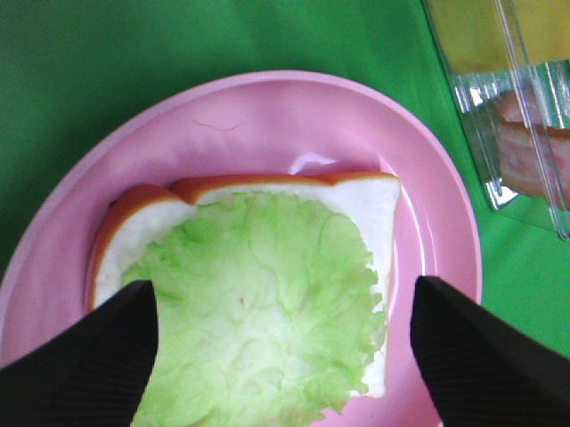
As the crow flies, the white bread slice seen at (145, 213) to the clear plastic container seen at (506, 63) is 0.171 m.
